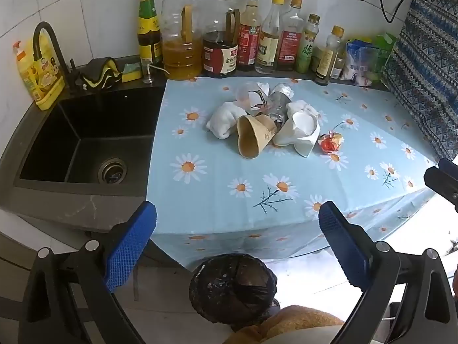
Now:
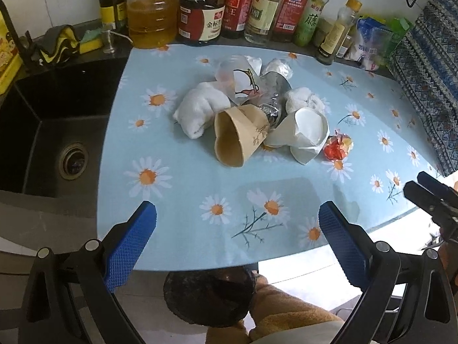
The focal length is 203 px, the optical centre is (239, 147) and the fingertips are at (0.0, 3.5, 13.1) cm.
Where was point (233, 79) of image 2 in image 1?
[249, 98]
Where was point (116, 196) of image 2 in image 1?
[163, 180]
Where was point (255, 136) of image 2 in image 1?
[266, 133]
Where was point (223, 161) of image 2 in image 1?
[244, 154]
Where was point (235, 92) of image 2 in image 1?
[250, 107]
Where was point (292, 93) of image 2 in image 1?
[291, 104]
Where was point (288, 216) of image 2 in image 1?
[296, 193]
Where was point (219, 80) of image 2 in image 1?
[238, 100]
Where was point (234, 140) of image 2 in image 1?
[251, 136]
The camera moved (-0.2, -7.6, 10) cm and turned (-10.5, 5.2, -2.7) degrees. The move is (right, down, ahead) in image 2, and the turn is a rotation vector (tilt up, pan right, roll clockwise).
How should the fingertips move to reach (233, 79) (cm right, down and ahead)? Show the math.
Match in image 1: (249, 98)
Lens distortion: small
With the camera's turn undone = (249, 98) rotated by (10.5, -5.2, 2.7) degrees = (234, 57)
Disparity in y = 57 − 79 = -22 px
Pixels from centre = 57 − 147 = -90 px
Depth = (focal length × move down − pixels from centre × move ahead) / disparity = (203 × (-7.6) − (-90) × 10) / (-22) = (-1542.8 − (-900)) / (-22) = -642.8 / (-22) = 29.2 cm
Right of the camera ≈ -0.8 cm
Down from the camera ≈ -10.1 cm
Offset = (right, down, depth) − fingertips = (-0.8, -10.1, 29.2) − (0.0, 3.5, 13.1) = (-0.8, -13.6, 16.1) cm
Between the fingers? no
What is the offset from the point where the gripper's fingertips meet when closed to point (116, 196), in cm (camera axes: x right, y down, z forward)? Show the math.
Match in image 1: (163, 180)
Lens distortion: too large to triangulate
Depth ≈ 23.1 cm
Right of the camera ≈ -16.5 cm
Down from the camera ≈ 6.6 cm
Offset = (right, down, depth) − fingertips = (-16.5, 6.6, 23.1) − (0.0, 3.5, 13.1) = (-16.5, 3.1, 10.0) cm
Between the fingers? no
